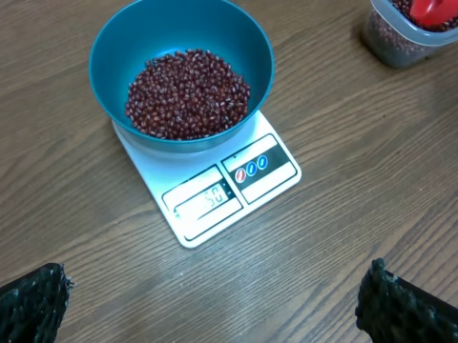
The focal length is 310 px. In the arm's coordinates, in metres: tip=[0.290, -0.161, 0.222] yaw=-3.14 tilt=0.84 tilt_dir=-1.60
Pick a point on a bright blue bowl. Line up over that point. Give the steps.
Bright blue bowl: pixel (156, 28)
Going straight down, the gripper lands at: (206, 292)
Gap right in the picture ≈ -0.062 m
Gap up in the picture ≈ 0.263 m
Picture right, in the arm's axes = (cos(yaw), sin(yaw)) = (cos(-3.14), sin(-3.14)) = (-1.000, -0.002)
Picture up, in the arm's axes = (-sin(yaw), cos(yaw)) = (0.002, -1.000)
Move = gap right × picture right + gap up × picture up = -0.062 × (-1.000, -0.002) + 0.263 × (0.002, -1.000) = (0.063, -0.263) m
Target = tip + move = (0.290, -0.161) + (0.063, -0.263) = (0.353, -0.424) m
Length of the move = √(0.063² + (-0.263)²) = 0.270 m
Lined up to begin with (within 0.02 m)? 0.270 ≥ 0.02, so no
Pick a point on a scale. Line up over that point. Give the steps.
Scale: pixel (210, 185)
Going straight down, the gripper lands at: (206, 292)
Gap right in the picture ≈ 0.000 m
Gap up in the picture ≈ 0.106 m
Picture right, in the arm's axes = (cos(yaw), sin(yaw)) = (cos(-3.14), sin(-3.14)) = (-1.000, -0.002)
Picture up, in the arm's axes = (-sin(yaw), cos(yaw)) = (0.002, -1.000)
Move = gap right × picture right + gap up × picture up = 0.000 × (-1.000, -0.002) + 0.106 × (0.002, -1.000) = (0.000, -0.106) m
Target = tip + move = (0.290, -0.161) + (0.000, -0.106) = (0.290, -0.267) m
Length of the move = √(0.000² + (-0.106)²) = 0.106 m
Lined up to begin with (within 0.02 m)? 0.106 ≥ 0.02, so no
